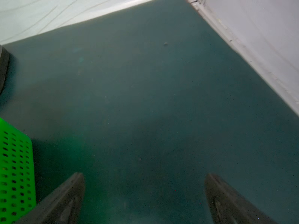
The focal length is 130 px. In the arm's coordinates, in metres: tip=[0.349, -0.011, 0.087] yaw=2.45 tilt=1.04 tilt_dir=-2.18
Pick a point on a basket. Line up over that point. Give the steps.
Basket: at (7, 174)
Spot straight below the gripper: (150, 187)
Error right in the image ≈ -0.153 m
Error up in the image ≈ 0.008 m
Image right, in the arm's axes = (cos(yaw), sin(yaw)) = (cos(2.45), sin(2.45)) = (-0.770, 0.638)
Image up, in the arm's axes = (-sin(yaw), cos(yaw)) = (-0.638, -0.770)
Move = error right · image right + error up · image up = -0.153 · (-0.770, 0.638) + 0.008 · (-0.638, -0.770) = (0.113, -0.104) m
Target = tip + move = (0.349, -0.011) + (0.113, -0.104) = (0.462, -0.115) m
Distance to move = √(0.113² + (-0.104)²) = 0.154 m
Lined up already (within 0.02 m)? 0.154 ≥ 0.02, so no
